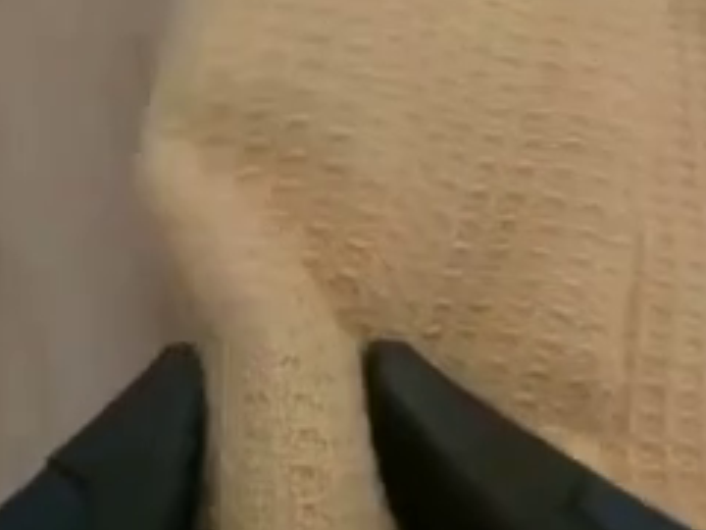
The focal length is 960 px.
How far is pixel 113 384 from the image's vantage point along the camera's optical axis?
0.355 ft

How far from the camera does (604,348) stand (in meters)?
0.119

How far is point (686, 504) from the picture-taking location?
114 mm

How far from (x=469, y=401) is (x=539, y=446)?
0.034 feet

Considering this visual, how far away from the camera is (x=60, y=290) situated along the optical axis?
11.2 centimetres

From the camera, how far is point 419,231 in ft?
0.384

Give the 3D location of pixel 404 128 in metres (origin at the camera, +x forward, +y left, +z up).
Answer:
(0.122, -0.006, 0.017)

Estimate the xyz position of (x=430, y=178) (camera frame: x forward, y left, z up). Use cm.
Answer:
(12.0, -0.9, 1.1)

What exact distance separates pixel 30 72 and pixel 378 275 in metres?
0.056

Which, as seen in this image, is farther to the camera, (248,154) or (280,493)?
(248,154)

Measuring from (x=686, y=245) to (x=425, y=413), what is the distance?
0.057 metres

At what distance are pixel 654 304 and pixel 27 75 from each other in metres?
0.087

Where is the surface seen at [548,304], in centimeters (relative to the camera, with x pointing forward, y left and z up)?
(11.9, -2.3, -0.5)

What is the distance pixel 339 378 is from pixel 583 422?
33mm

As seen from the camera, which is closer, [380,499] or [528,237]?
[380,499]

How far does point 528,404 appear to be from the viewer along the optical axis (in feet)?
0.373

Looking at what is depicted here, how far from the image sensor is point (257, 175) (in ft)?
0.372

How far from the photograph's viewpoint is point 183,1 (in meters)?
0.127

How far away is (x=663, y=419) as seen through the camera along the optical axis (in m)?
0.119

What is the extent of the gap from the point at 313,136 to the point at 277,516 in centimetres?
4.8
